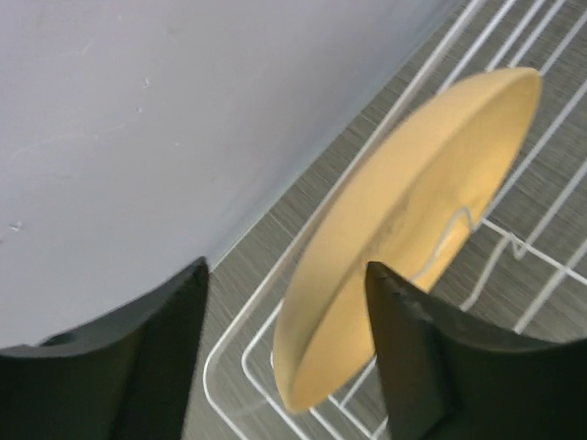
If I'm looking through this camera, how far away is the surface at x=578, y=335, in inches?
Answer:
9.8 in.
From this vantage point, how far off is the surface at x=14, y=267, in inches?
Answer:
9.9 in.
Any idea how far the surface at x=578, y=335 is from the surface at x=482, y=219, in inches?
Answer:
3.8 in.
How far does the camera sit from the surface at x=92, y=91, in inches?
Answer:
8.2 in.
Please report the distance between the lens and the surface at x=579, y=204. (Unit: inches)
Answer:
10.5 in.
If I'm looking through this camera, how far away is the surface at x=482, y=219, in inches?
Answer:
11.1 in.
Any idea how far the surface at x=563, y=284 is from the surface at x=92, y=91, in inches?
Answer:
12.6 in.
